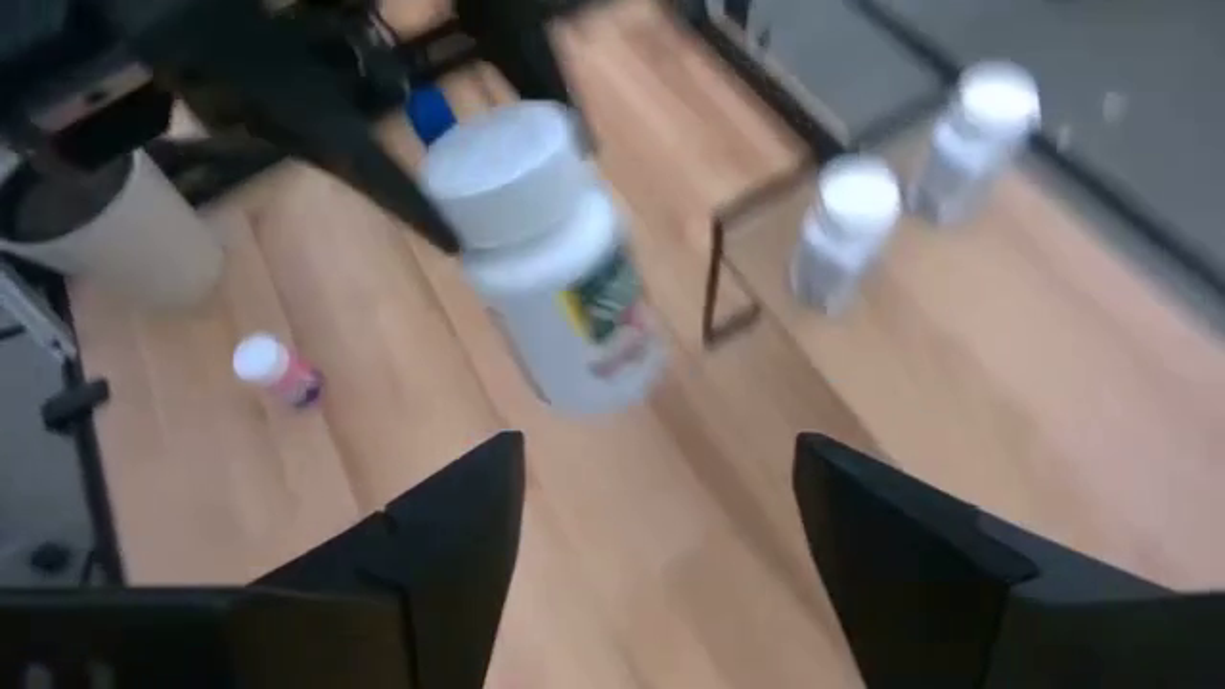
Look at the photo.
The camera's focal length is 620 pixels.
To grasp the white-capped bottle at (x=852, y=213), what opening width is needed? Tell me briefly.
About 4.5 centimetres across.
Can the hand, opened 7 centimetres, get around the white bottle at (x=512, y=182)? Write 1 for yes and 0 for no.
1
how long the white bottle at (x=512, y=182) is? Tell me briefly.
Somewhere around 9.3 centimetres.
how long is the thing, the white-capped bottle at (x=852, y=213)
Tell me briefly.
Approximately 8.9 centimetres.
